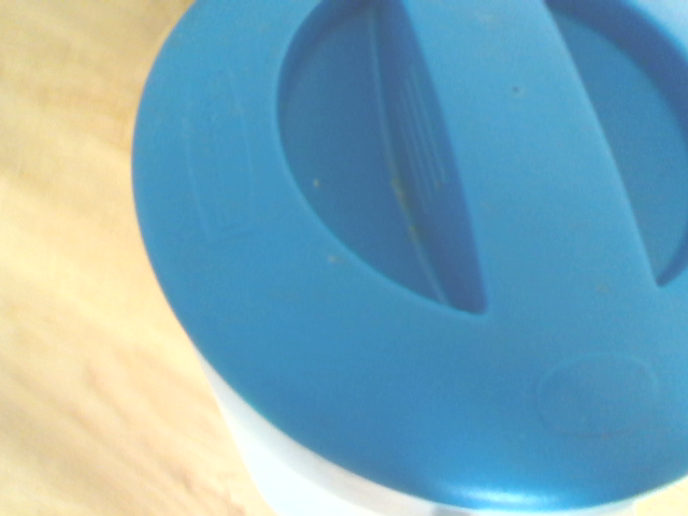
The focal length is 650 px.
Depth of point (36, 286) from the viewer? approximately 401 millimetres
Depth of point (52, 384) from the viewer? approximately 394 millimetres
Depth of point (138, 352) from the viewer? approximately 402 millimetres
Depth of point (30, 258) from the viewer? approximately 404 millimetres
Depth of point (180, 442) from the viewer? approximately 401 millimetres
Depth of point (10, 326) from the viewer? approximately 397 millimetres
